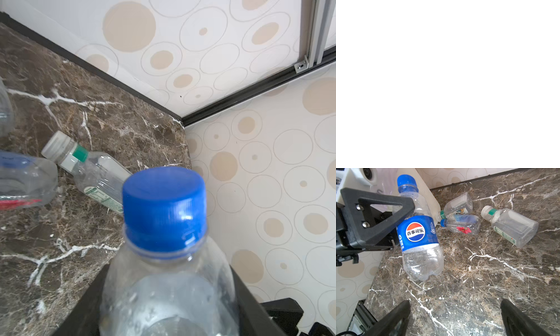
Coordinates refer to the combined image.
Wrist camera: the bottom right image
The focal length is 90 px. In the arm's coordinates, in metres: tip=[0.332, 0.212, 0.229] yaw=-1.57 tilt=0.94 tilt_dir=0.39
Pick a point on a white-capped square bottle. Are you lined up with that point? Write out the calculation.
White-capped square bottle: pixel (511, 226)
Where the gripper would land, going straight down: (488, 294)
Offset right in the picture ≈ 0.087 m
Offset up in the picture ≈ 0.154 m
Picture right, in the arm's axes = (cos(yaw), sin(yaw)) = (cos(-1.57), sin(-1.57)) = (0.001, -1.000)
Picture up, in the arm's axes = (-sin(yaw), cos(yaw)) = (1.000, 0.001)
Move = offset right * picture right + offset up * picture up = 0.087 * (0.001, -1.000) + 0.154 * (1.000, 0.001) = (0.154, -0.087) m
Target = tip + move = (0.332, 0.212) + (0.154, -0.087) = (0.486, 0.125) m
Length of the move = sqrt(0.154^2 + (-0.087)^2) = 0.177 m
Lined up (within 0.02 m)? 0.177 >= 0.02, so no
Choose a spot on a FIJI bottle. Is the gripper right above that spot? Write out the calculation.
FIJI bottle: pixel (462, 225)
Where the gripper would land, going straight down: (488, 294)
Offset right in the picture ≈ -0.050 m
Offset up in the picture ≈ 0.203 m
Picture right, in the arm's axes = (cos(yaw), sin(yaw)) = (cos(-1.57), sin(-1.57)) = (0.001, -1.000)
Picture up, in the arm's axes = (-sin(yaw), cos(yaw)) = (1.000, 0.001)
Move = offset right * picture right + offset up * picture up = -0.050 * (0.001, -1.000) + 0.203 * (1.000, 0.001) = (0.203, 0.050) m
Target = tip + move = (0.332, 0.212) + (0.203, 0.050) = (0.535, 0.262) m
Length of the move = sqrt(0.203^2 + 0.050^2) = 0.209 m
Lined up (within 0.02 m)? 0.209 >= 0.02, so no
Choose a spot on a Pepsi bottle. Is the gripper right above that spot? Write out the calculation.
Pepsi bottle: pixel (417, 233)
Where the gripper would land, going straight down: (488, 294)
Offset right in the picture ≈ -0.053 m
Offset up in the picture ≈ 0.084 m
Picture right, in the arm's axes = (cos(yaw), sin(yaw)) = (cos(-1.57), sin(-1.57)) = (0.001, -1.000)
Picture up, in the arm's axes = (-sin(yaw), cos(yaw)) = (1.000, 0.001)
Move = offset right * picture right + offset up * picture up = -0.053 * (0.001, -1.000) + 0.084 * (1.000, 0.001) = (0.084, 0.053) m
Target = tip + move = (0.332, 0.212) + (0.084, 0.053) = (0.416, 0.265) m
Length of the move = sqrt(0.084^2 + 0.053^2) = 0.099 m
Lined up (within 0.02 m)? 0.099 >= 0.02, so no
